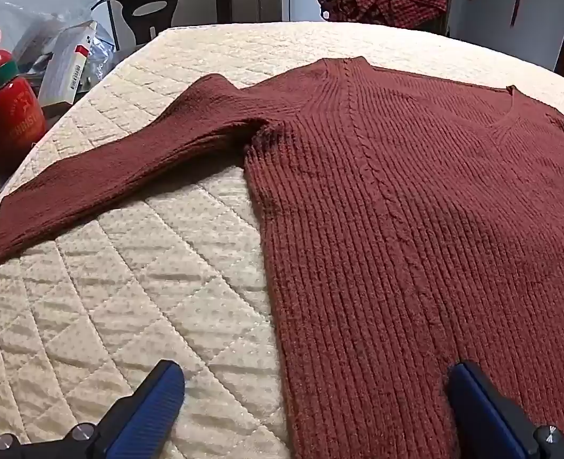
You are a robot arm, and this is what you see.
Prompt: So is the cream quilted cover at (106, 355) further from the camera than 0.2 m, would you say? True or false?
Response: False

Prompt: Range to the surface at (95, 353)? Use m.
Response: Close to 0.123 m.

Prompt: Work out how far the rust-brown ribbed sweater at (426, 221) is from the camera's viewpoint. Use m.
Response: That's 0.152 m.

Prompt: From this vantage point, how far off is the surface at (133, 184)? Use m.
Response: 0.191 m or so.

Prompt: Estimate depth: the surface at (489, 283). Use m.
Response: Somewhere near 0.126 m.

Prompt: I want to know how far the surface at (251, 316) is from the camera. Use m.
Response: Estimated at 0.133 m.

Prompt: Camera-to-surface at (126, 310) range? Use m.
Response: Roughly 0.138 m from the viewpoint.

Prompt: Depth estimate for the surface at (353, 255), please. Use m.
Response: 0.142 m from the camera.

